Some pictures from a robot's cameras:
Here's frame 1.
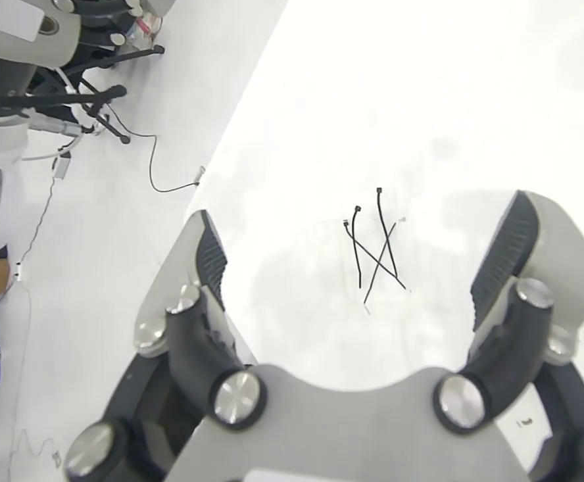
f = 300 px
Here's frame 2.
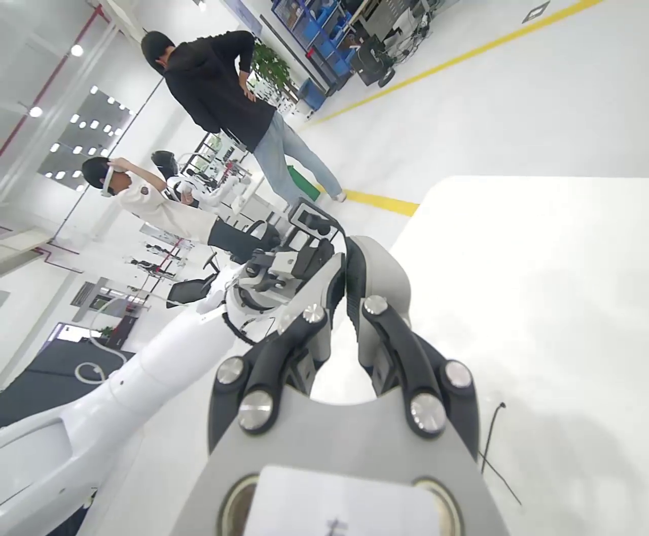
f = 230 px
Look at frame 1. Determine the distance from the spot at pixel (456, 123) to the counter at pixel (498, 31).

8.6 cm

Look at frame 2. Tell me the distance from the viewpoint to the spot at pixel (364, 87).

356.1 cm

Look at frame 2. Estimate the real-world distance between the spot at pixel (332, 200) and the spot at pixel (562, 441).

228.8 cm

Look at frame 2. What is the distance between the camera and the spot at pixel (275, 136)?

166.2 cm

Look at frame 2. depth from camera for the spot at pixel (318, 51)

422.0 cm

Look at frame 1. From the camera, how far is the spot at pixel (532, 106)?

18.8 cm

